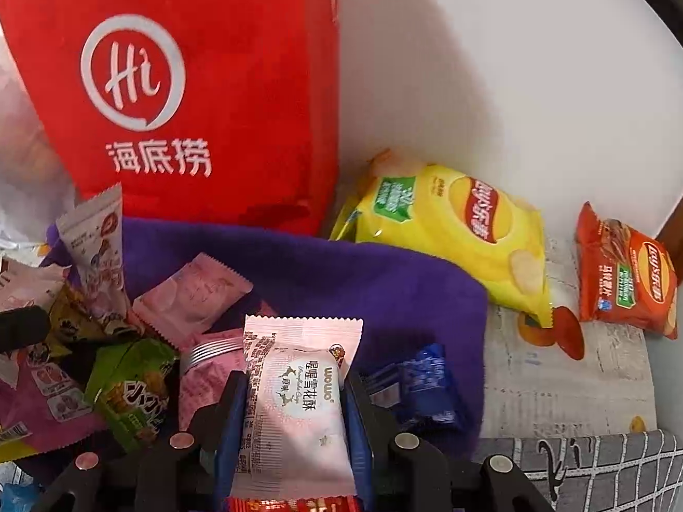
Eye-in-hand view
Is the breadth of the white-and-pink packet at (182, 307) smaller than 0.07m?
Yep.

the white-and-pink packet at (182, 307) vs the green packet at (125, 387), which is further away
The white-and-pink packet.

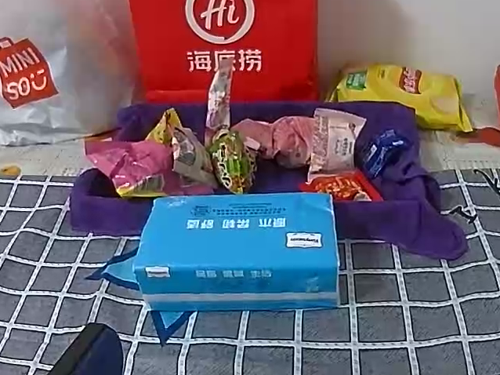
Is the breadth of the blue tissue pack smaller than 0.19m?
Yep.

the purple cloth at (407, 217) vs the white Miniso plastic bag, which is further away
The white Miniso plastic bag.

